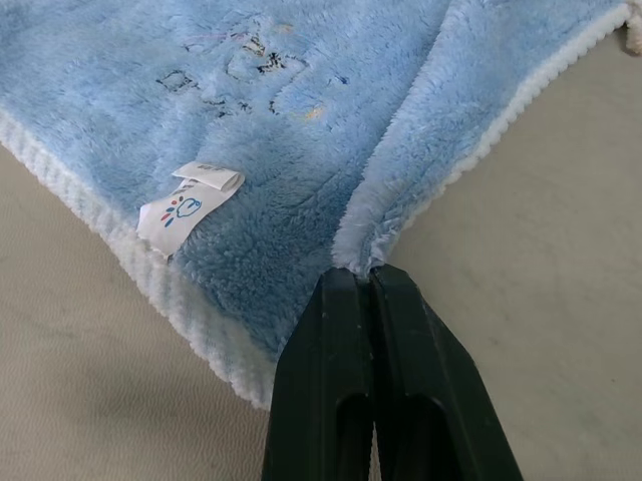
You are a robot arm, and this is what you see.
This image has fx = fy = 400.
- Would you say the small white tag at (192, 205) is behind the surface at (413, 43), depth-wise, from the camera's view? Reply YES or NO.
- NO.
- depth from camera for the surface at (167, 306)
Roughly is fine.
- Roughly 0.10 m.
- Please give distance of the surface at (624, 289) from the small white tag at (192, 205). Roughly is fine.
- Roughly 0.13 m.
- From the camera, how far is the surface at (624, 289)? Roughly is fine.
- Roughly 0.12 m.
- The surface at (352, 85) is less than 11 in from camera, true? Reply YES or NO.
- YES.
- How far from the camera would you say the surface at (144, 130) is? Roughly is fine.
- Roughly 0.12 m.
